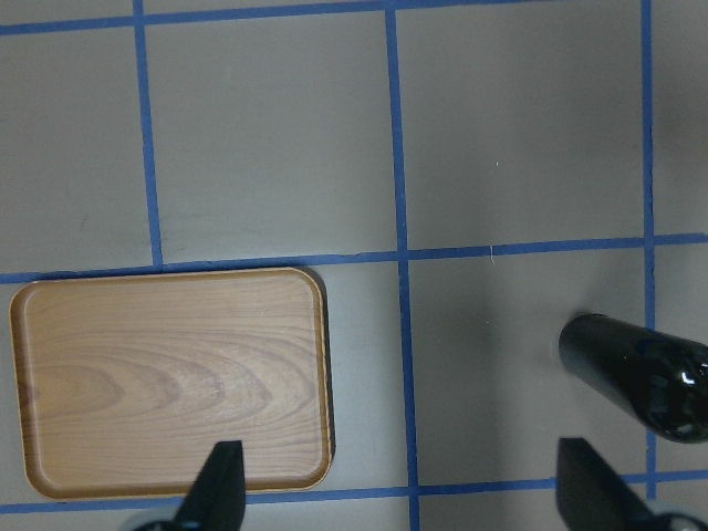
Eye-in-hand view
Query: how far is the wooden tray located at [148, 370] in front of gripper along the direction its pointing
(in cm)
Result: 34.9 centimetres
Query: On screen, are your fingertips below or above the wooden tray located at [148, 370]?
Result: Below
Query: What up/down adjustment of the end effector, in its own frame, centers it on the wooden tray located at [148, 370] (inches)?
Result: Down by 3.3 inches
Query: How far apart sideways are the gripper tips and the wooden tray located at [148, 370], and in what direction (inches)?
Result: Left by 8.8 inches
